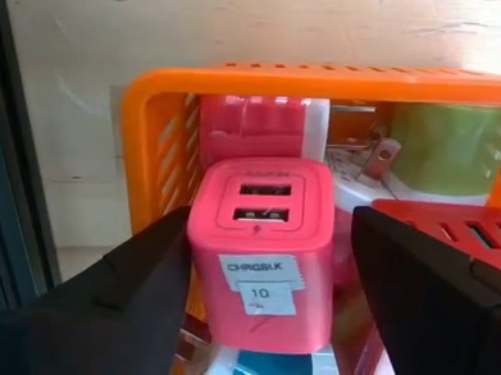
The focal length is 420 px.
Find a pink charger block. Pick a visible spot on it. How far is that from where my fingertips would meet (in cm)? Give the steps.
Where the fingertips would meet: at (276, 221), depth ≈ 11.0 cm
Pink charger block: at (262, 216), depth ≈ 9.0 cm
Ahead = object depth - fingertip depth = 9.0 - 11.0 = -2.0 cm
Right of the fingertips ≈ -0.5 cm
Down from the fingertips ≈ -0.4 cm
Distance = sqrt(ahead^2 + right^2 + down^2) = sqrt((-2.0)^2 + (-0.5)^2 + (-0.4)^2) = 2.1 cm
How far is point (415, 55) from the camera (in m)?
0.127
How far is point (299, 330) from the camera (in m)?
0.094
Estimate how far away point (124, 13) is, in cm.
12.1
